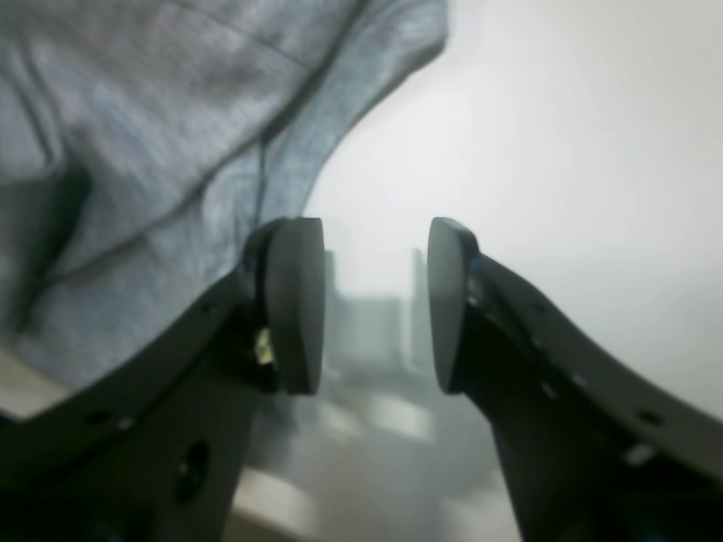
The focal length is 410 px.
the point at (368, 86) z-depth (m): 0.153
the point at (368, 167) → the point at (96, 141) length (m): 0.104
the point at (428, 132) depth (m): 0.154
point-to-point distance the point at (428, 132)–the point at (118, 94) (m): 0.117
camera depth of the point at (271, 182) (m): 0.162
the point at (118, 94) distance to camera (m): 0.163
